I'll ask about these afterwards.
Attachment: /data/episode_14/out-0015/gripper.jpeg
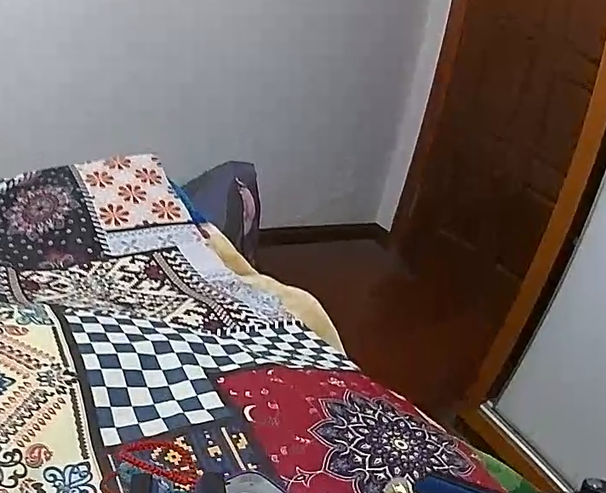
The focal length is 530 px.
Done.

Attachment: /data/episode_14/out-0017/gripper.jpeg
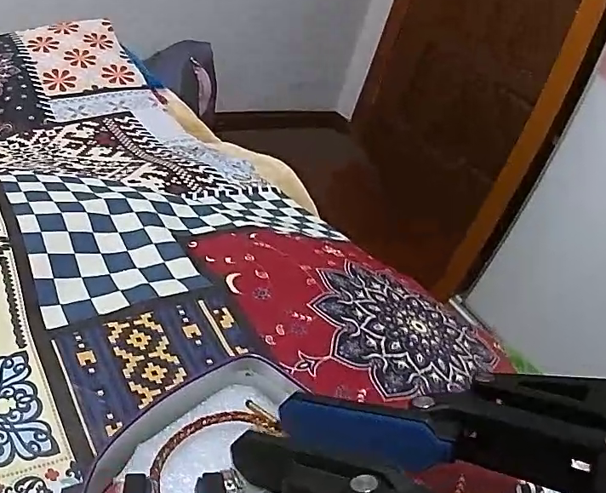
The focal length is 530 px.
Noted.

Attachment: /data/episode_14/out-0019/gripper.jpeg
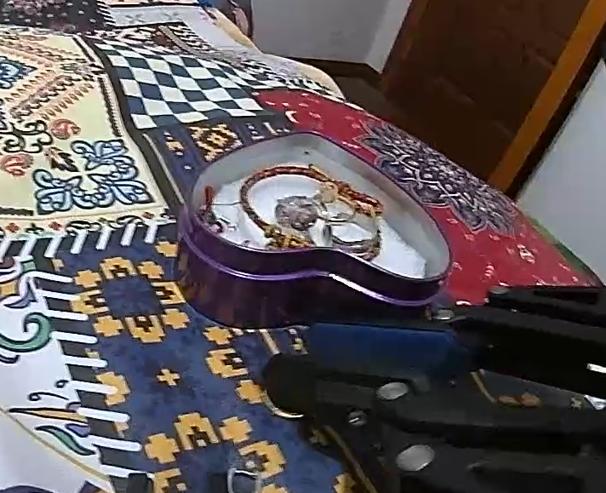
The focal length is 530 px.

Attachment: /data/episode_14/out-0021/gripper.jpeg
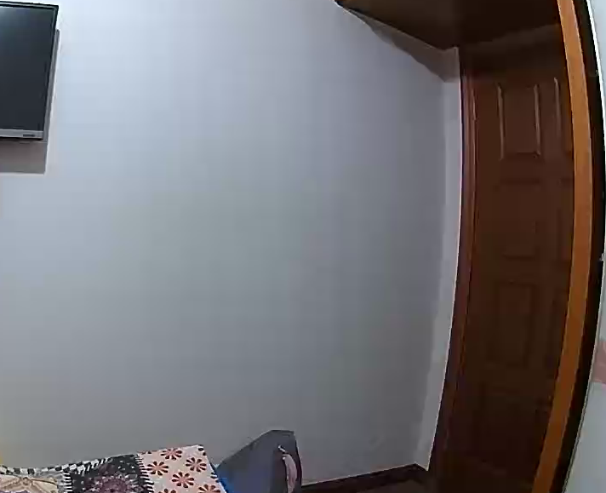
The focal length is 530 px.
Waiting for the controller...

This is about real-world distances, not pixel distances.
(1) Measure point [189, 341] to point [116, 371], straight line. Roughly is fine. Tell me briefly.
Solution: The distance of point [189, 341] from point [116, 371] is about 0.26 metres.
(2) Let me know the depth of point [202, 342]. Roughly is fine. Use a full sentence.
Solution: Seen from the camera, point [202, 342] lies at a depth of 1.68 metres.
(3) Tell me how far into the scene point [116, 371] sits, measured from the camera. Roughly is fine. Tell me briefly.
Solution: The distance from the camera to point [116, 371] is 1.51 metres.
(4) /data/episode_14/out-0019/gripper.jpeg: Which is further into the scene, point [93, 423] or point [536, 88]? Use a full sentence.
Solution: When point [93, 423] and point [536, 88] are compared by camera distance, the farther is point [536, 88].
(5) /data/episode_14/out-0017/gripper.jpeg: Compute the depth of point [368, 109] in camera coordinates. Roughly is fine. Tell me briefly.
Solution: Looking through the camera, point [368, 109] is about 2.14 metres away.
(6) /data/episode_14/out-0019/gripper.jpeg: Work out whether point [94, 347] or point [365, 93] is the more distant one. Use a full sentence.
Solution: Out of point [94, 347] and point [365, 93], the one further from the camera is point [365, 93].
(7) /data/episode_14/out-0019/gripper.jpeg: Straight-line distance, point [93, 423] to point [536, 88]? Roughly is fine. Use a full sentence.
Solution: A string stretched from point [93, 423] to point [536, 88] would measure 1.89 metres.
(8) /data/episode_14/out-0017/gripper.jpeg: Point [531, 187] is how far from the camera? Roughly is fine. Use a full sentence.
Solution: From where the picture was taken, point [531, 187] is about 1.12 metres away.
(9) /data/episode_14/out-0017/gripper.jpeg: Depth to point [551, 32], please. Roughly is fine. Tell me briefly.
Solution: The scene depth at point [551, 32] is 1.50 metres.
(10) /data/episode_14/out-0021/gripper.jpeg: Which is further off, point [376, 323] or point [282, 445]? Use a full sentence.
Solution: Between point [376, 323] and point [282, 445], the greater distance from the camera belongs to point [376, 323].
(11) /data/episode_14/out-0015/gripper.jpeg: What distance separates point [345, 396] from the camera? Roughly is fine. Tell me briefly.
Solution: From the lens, point [345, 396] is about 0.36 metres away.
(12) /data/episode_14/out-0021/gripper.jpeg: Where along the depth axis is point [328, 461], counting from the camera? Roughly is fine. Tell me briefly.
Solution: The depth of point [328, 461] is 2.02 metres.
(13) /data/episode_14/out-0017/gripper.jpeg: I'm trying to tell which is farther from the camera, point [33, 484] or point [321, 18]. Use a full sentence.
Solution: As for point [33, 484] and point [321, 18], the farther away is point [321, 18].
